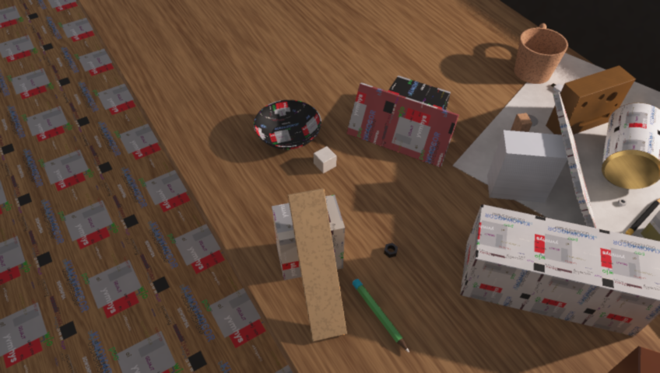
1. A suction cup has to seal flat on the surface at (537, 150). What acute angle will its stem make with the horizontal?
roughly 90 degrees
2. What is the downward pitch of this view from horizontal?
roughly 51 degrees
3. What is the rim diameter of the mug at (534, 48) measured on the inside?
roughly 2.8 in
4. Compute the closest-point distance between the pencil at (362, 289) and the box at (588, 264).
roughly 3.7 in
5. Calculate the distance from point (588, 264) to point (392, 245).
roughly 8.9 in
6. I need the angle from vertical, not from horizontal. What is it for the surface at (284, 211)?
roughly 90 degrees
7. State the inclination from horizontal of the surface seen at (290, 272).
roughly 90 degrees
